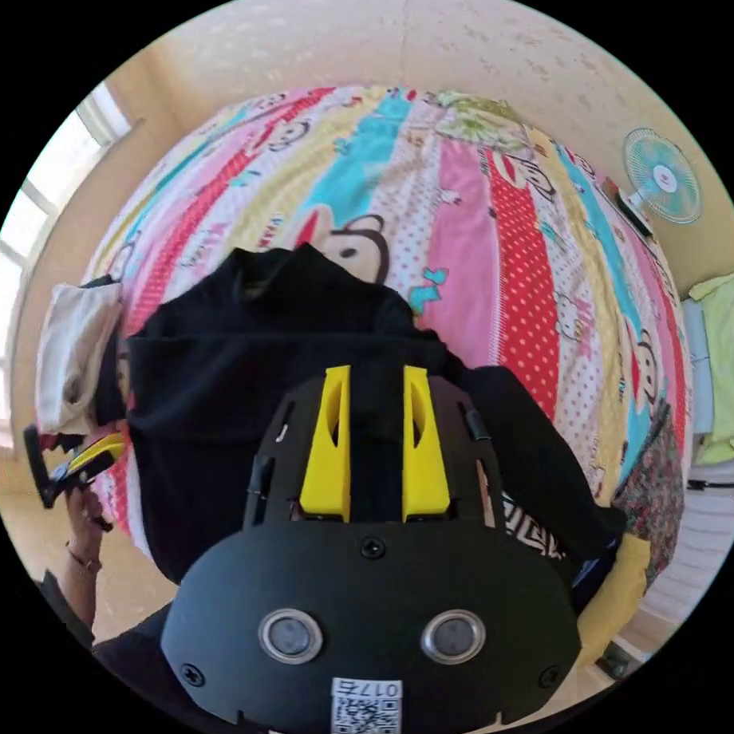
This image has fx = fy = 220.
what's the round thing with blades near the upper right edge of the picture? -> an electric fan
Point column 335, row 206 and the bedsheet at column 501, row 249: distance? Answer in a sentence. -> That's roughly 31.0 cm.
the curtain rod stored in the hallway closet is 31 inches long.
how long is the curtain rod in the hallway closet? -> the curtain rod is 31 inches long.
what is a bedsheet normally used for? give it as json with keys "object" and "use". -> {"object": "bedsheet", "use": "covering a mattress"}
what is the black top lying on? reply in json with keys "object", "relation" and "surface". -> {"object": "black top", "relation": "on", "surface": "bed"}
